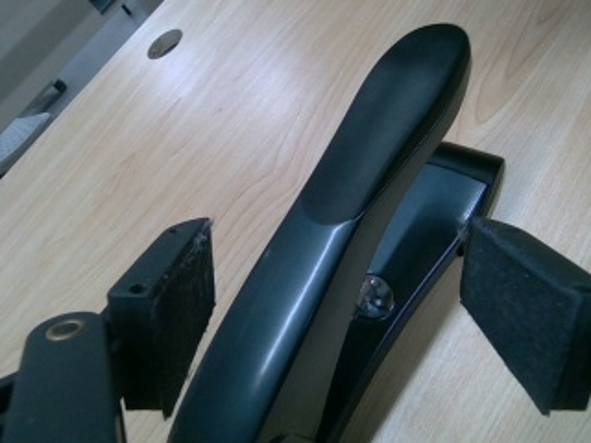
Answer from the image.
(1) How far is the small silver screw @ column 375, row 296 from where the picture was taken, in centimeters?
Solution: 20.2 cm.
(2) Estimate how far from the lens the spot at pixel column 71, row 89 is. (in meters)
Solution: 1.917 m.
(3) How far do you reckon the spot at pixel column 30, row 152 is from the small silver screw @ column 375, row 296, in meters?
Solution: 0.461 m.
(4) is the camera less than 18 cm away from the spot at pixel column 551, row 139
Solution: Nope.
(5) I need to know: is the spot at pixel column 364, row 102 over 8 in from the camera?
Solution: Nope.
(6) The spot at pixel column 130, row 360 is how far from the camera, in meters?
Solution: 0.072 m.
